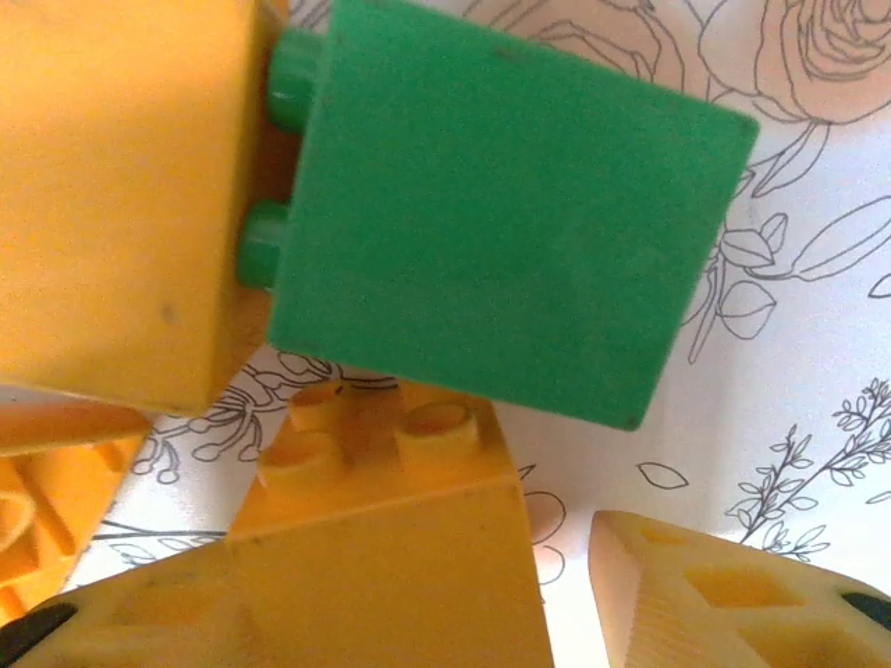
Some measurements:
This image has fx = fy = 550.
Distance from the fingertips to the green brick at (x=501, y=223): 2.5 inches.
